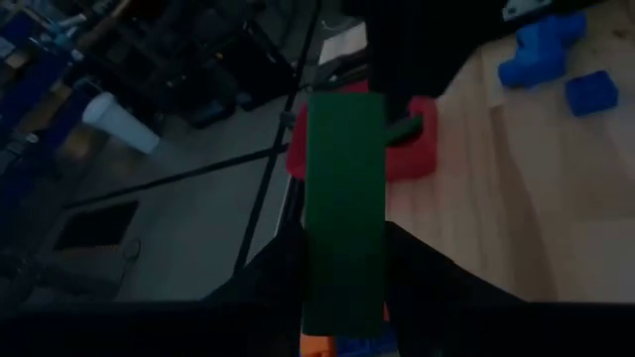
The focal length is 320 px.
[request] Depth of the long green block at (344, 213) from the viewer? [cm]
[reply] 9.6 centimeters.
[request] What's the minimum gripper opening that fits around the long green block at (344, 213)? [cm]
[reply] Maybe 2.4 centimeters.
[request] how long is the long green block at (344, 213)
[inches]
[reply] It comes to about 2.8 inches.
